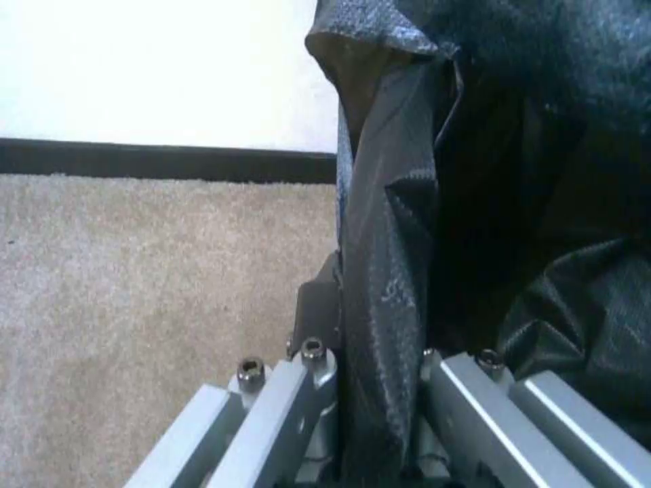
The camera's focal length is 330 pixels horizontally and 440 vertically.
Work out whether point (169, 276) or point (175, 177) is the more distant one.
Point (175, 177)

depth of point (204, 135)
55.4 centimetres

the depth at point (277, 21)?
45.4 centimetres

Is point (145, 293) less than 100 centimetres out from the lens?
Yep

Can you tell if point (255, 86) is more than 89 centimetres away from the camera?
Nope

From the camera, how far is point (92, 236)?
52.0 centimetres

